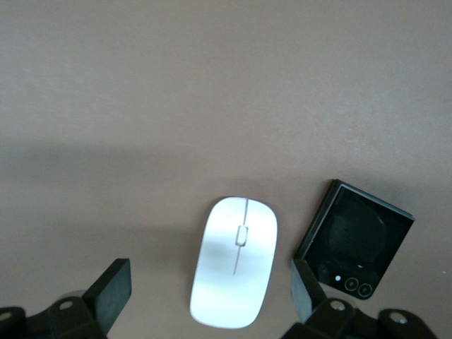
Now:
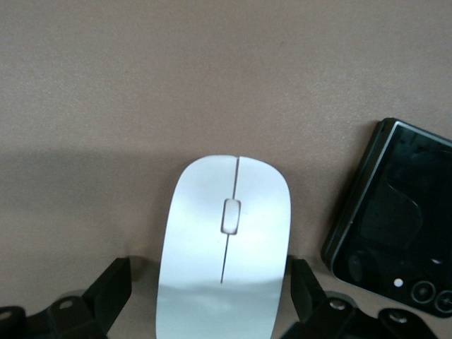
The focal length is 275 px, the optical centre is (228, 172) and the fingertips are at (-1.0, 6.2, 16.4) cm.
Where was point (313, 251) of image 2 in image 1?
[288, 257]
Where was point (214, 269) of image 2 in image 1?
[230, 266]
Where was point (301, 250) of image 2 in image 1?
[281, 256]
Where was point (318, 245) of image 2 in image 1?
[291, 253]
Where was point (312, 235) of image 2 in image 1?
[288, 247]
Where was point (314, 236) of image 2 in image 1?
[289, 247]
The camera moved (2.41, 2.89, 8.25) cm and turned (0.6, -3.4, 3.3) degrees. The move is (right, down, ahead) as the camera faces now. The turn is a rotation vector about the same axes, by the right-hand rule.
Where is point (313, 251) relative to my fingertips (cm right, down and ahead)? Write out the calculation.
Same point in image 1: (288, 257)
Lens distortion: small
Without the rotation = (288, 257) rotated by (-0.6, 3.4, -3.3) degrees = (311, 257)
Disparity in y = 257 − 251 = 6 px, too small to triangulate
Estimated depth ≈ 14.5 cm
Right of the camera = (x − centre x) × depth ÷ focal length = (313 − 228) × 14.5 ÷ 275 = 4.5 cm
Down from the camera = (y − centre y) × depth ÷ focal length = (251 − 172) × 14.5 ÷ 275 = 4.2 cm
From the fingertips = (right, down, depth) − fingertips = (4.5, 4.2, 14.5) − (-1.0, 6.2, 16.4) = (5.5, -2.0, -1.9) cm
If I closed now, would that point be between the fingertips? no
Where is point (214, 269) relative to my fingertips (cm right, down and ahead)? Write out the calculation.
Same point in image 1: (230, 266)
Lens distortion: small
Without the rotation = (230, 266) rotated by (-0.6, 3.4, -3.3) degrees = (252, 269)
Disparity in x = 252 − 214 = 38 px
Pixels from centre = 252 − 228 = 24 px
Depth = (focal length × move right − pixels from centre × move ahead) ÷ disparity = (275 × 2.41 − 24 × 8.25) ÷ 38 = (662.75 − 198) ÷ 38 = 464.75 ÷ 38 = 12.2 cm
Right of the camera = (x − centre x) × depth ÷ focal length = (214 − 228) × 12.2 ÷ 275 = -0.6 cm
Down from the camera = (y − centre y) × depth ÷ focal length = (269 − 172) × 12.2 ÷ 275 = 4.3 cm
From the fingertips = (right, down, depth) − fingertips = (-0.6, 4.3, 12.2) − (-1.0, 6.2, 16.4) = (0.4, -1.9, -4.2) cm
If I closed now, would that point be between the fingertips? no
